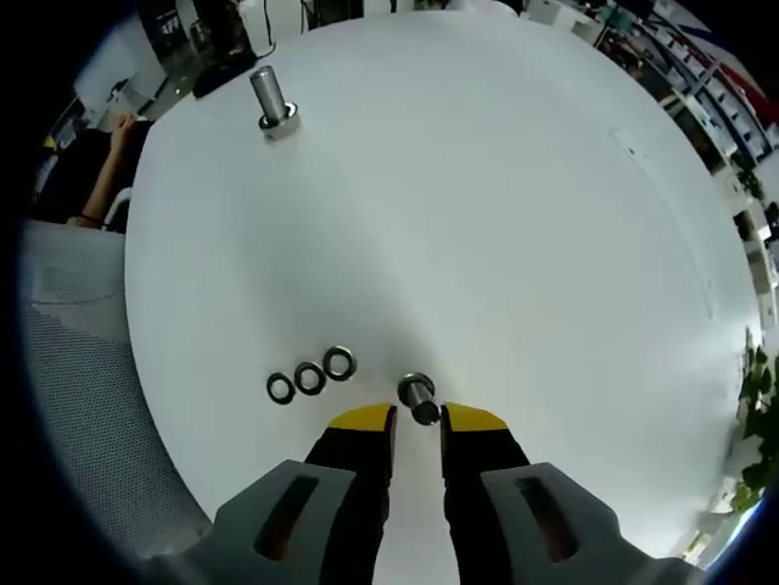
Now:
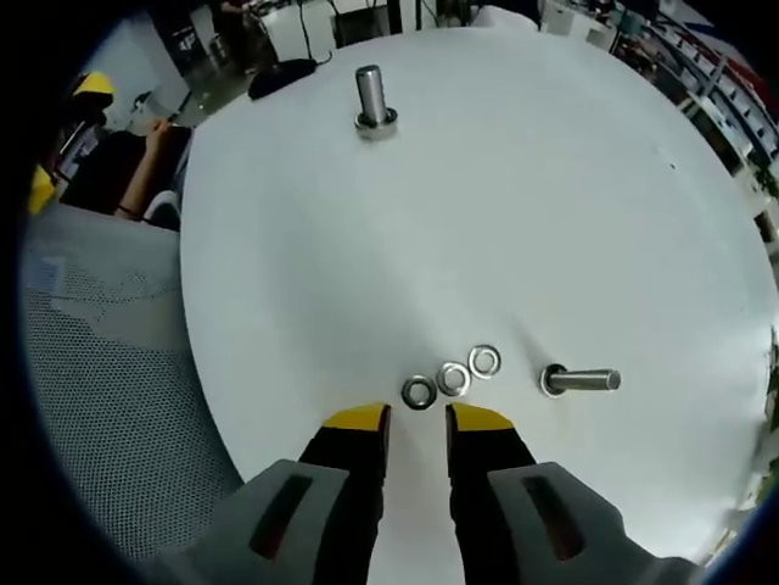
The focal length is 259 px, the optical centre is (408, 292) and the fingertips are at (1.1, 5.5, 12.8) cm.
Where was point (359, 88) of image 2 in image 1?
[256, 89]
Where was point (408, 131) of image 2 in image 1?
[310, 126]
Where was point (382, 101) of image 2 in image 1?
[281, 100]
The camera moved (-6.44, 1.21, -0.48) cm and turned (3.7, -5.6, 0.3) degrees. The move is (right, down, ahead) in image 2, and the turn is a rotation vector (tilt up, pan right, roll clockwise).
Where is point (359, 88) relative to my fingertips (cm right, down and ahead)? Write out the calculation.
In image 1: (256, 89)
Lens distortion: too large to triangulate
Depth ≈ 14.7 cm
Right of the camera ≈ -3.7 cm
Down from the camera ≈ -15.4 cm
From the fingertips = (right, down, depth) - fingertips = (-3.7, -15.4, 14.7) - (1.1, 5.5, 12.8) = (-4.8, -20.9, 1.9) cm
Between the fingers? no
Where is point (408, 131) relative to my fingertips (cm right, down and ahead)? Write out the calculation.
In image 1: (310, 126)
Lens distortion: too large to triangulate
Depth ≈ 19.5 cm
Right of the camera ≈ 0.0 cm
Down from the camera ≈ -14.2 cm
From the fingertips = (right, down, depth) - fingertips = (0.0, -14.2, 19.5) - (1.1, 5.5, 12.8) = (-1.1, -19.7, 6.7) cm
Between the fingers? no
